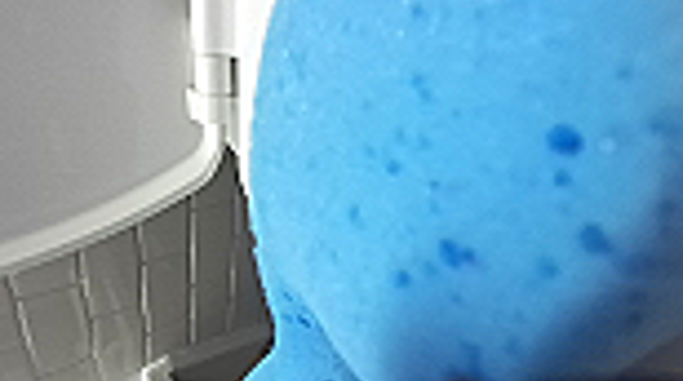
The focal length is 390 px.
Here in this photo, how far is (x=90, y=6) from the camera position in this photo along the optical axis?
0.186 m

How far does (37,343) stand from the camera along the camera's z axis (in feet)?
1.789

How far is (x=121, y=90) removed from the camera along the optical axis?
20.3 centimetres

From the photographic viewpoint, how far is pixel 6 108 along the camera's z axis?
0.604 feet

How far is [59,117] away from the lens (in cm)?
19.4

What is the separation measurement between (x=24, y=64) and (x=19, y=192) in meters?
0.064

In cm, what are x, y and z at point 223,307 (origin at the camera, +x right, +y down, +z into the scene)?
(-23.3, 23.4, 76.2)

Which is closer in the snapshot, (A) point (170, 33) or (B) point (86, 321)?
(A) point (170, 33)

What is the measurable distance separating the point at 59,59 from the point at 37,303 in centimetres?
48.4

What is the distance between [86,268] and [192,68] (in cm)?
46.8

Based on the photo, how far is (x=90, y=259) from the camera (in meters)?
0.540

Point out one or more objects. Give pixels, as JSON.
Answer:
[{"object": "sponge", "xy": [476, 188]}]

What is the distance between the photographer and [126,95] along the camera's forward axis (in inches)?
8.05

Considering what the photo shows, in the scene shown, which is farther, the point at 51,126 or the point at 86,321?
the point at 86,321

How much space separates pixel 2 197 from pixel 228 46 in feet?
0.447

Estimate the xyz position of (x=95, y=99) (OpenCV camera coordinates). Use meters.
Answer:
(-0.127, -0.047, 0.199)

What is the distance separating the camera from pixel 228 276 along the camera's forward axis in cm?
73.3
